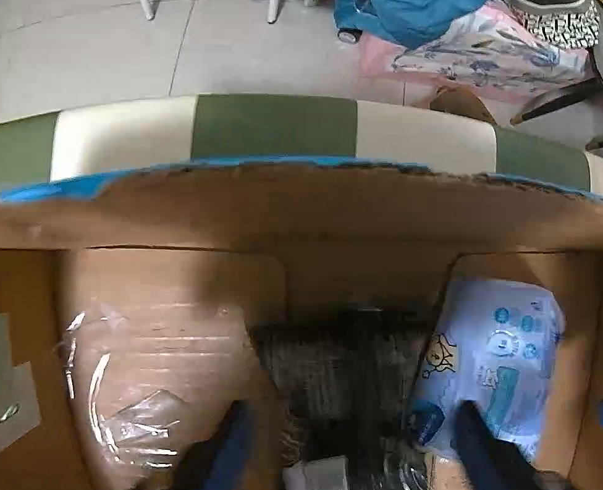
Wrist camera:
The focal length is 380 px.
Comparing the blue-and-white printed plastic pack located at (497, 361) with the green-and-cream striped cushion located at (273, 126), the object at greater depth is the green-and-cream striped cushion.
